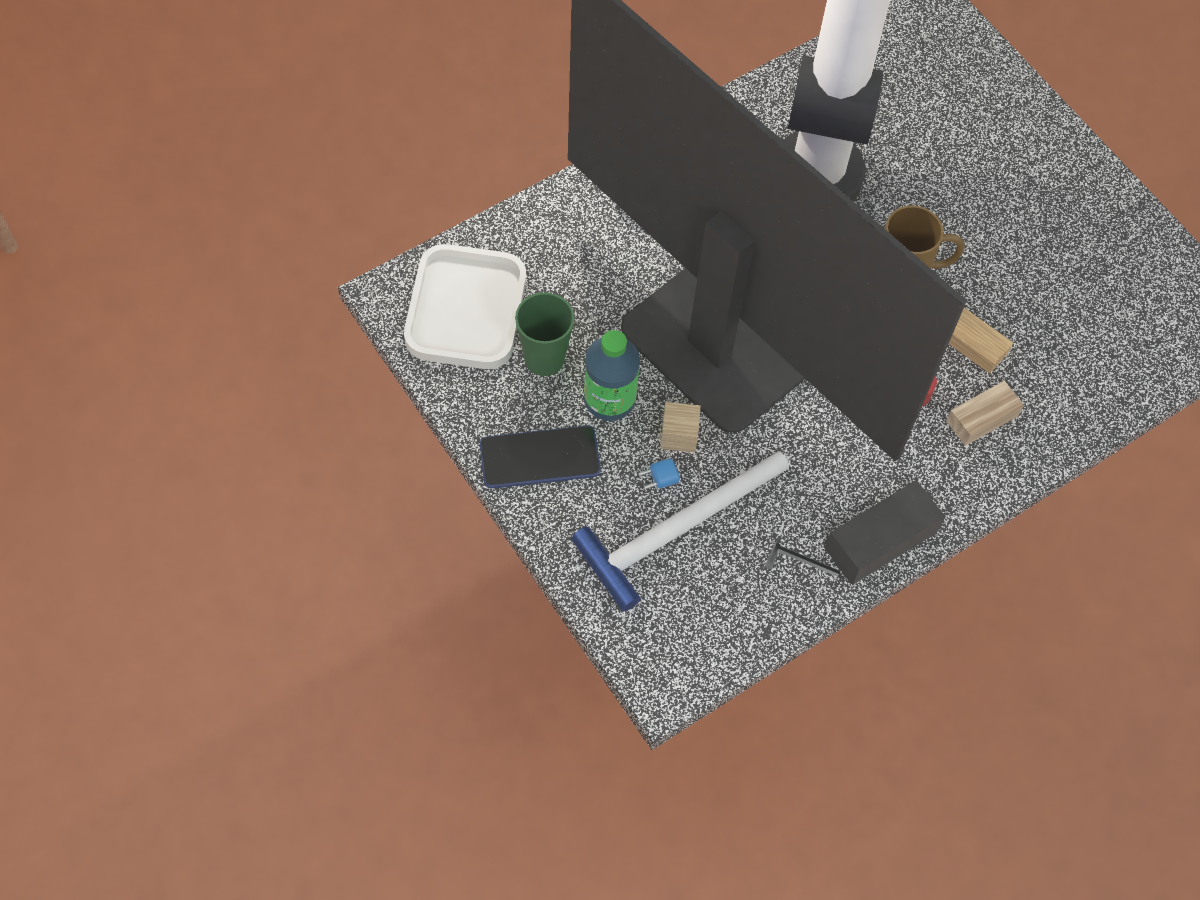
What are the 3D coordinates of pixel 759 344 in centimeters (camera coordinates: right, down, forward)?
(20.5, -13.6, 220.7)

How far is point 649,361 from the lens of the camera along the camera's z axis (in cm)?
219.9

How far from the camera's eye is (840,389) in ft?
6.642

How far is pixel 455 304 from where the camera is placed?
7.308 ft

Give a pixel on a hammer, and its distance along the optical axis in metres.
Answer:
(668, 530), 2.071 metres

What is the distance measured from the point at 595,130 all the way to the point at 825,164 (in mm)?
335

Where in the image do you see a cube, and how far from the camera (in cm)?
[680, 427], 211.2 cm

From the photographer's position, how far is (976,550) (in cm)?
296.9

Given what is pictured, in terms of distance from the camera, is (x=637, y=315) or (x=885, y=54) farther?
(x=885, y=54)

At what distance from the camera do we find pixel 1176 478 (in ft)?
9.984

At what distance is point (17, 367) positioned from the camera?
3.069 metres

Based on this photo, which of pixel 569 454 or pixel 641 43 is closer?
pixel 641 43

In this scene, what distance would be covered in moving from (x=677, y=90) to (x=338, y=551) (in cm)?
130.5

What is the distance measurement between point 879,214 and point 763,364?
29.3cm

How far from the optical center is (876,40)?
6.832ft

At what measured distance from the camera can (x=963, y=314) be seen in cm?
221.7

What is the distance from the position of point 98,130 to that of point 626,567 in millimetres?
1763

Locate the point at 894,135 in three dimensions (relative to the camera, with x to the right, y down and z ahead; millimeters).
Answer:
(407, -434, 2374)

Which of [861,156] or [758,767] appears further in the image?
[758,767]
